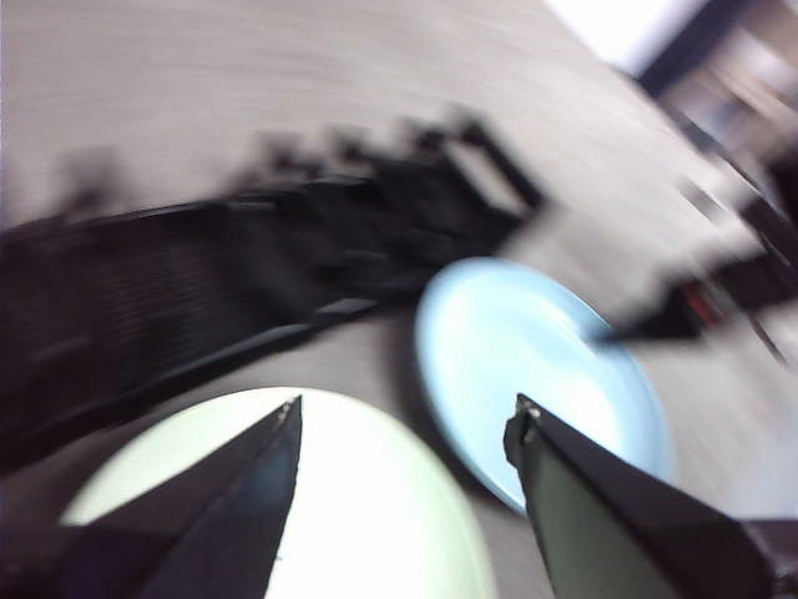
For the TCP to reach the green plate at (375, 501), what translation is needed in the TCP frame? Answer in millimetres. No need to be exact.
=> 18mm left, 143mm down, 142mm forward
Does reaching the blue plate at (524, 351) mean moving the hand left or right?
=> right
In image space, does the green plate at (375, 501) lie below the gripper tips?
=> yes
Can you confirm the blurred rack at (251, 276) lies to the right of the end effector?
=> no
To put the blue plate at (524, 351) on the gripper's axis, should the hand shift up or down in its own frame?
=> down
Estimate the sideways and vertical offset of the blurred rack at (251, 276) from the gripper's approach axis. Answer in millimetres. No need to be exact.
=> 98mm left, 37mm down
